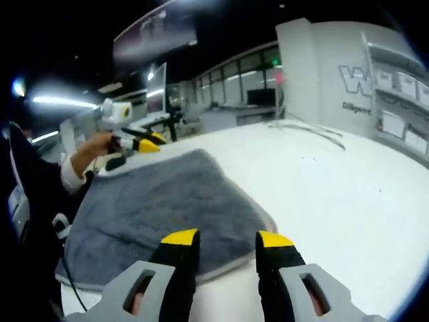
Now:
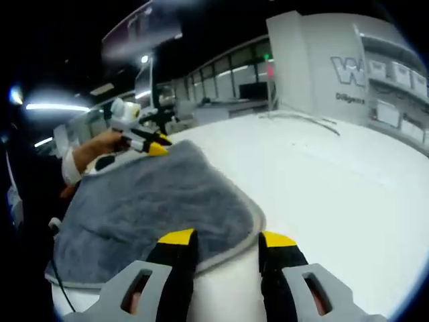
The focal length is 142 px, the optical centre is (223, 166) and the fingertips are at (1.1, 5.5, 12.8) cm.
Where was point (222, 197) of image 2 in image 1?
[238, 207]
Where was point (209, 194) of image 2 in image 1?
[224, 202]
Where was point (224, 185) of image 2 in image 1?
[238, 195]
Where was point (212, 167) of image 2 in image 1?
[226, 176]
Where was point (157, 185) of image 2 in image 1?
[170, 191]
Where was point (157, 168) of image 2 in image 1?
[171, 175]
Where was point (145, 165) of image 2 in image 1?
[158, 170]
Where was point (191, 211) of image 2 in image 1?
[204, 218]
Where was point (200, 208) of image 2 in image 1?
[214, 216]
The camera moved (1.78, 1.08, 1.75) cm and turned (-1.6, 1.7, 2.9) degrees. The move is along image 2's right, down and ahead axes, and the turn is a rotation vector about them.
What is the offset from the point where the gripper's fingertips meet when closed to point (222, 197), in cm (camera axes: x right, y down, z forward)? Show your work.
Match in image 1: (238, 207)
Lens distortion: small
Corrected for the turn = (238, 207) rotated by (1.6, -1.7, -2.9) degrees = (236, 202)
Shift in x = 236 − 222 = 14 px
Pixels from centre = 236 − 223 = 13 px
Depth = (focal length × move right − pixels from centre × move ahead) ÷ shift = (142 × 1.78 − 13 × 1.75) ÷ 14 = (252.76 − 22.75) ÷ 14 = 230.01 ÷ 14 = 16.4 cm
Right of the camera = (x − centre x) × depth ÷ focal length = (222 − 223) × 16.4 ÷ 142 = -0.1 cm
Down from the camera = (y − centre y) × depth ÷ focal length = (197 − 166) × 16.4 ÷ 142 = 3.6 cm
From the fingertips = (right, down, depth) − fingertips = (-0.1, 3.6, 16.4) − (1.1, 5.5, 12.8) = (-1.2, -1.9, 3.6) cm
If I closed now, would that point be between the fingertips? no
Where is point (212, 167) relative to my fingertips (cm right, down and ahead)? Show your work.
Match in image 1: (226, 176)
Lens distortion: small
Corrected for the turn = (226, 176) rotated by (1.6, -1.7, -2.9) degrees = (222, 172)
Shift in x = 222 − 212 = 10 px
Pixels from centre = 222 − 223 = -1 px
Depth = (focal length × move right − pixels from centre × move ahead) ÷ shift = (142 × 1.78 − (-1) × 1.75) ÷ 10 = (252.76 − (-1.75)) ÷ 10 = 254.51 ÷ 10 = 25.5 cm
Right of the camera ≈ -1.8 cm
Down from the camera ≈ 0.1 cm
From the fingertips = (right, down, depth) − fingertips = (-1.8, 0.1, 25.5) − (1.1, 5.5, 12.8) = (-2.9, -5.4, 12.7) cm
If I closed now, would that point be between the fingertips? no
